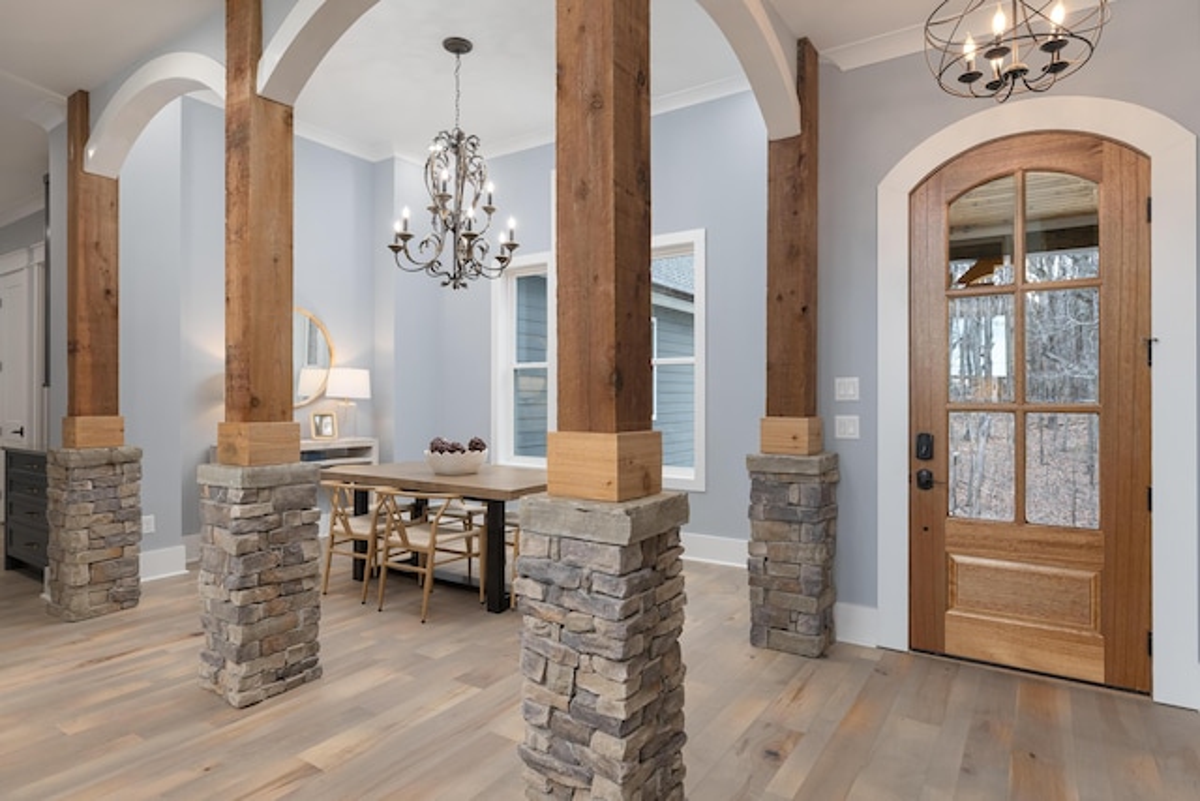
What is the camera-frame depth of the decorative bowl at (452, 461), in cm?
409.4
